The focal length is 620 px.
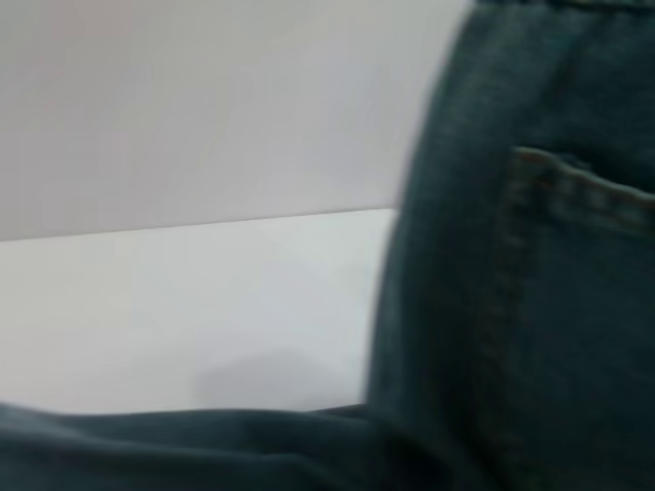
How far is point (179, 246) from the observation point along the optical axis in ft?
1.303

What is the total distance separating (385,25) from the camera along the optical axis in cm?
46.2

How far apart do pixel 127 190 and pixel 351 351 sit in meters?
0.157

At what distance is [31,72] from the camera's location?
288mm

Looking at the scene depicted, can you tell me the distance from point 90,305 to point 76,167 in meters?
0.074

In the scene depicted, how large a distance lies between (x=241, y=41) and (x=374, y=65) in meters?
0.135

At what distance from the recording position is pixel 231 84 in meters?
0.380

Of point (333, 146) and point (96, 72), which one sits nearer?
point (96, 72)

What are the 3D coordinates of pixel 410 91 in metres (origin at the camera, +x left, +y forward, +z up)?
(-0.075, 0.519, 0.130)

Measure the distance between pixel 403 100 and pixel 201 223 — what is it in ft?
0.672

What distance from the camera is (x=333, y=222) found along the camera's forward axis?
54.0 centimetres

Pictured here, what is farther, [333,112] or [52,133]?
[333,112]

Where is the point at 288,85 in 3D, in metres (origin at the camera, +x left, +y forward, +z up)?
(0.021, 0.415, 0.108)

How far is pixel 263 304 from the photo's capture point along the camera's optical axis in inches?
14.47

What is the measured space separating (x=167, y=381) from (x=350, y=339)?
4.67 inches

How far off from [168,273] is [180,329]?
0.062 meters

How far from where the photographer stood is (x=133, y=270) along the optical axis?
0.358 metres

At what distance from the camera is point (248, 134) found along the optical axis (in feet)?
1.337

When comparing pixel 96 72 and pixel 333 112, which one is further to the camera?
pixel 333 112

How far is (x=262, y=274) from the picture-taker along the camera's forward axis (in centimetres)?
40.3

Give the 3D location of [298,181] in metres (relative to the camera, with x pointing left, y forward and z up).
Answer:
(0.017, 0.470, 0.051)
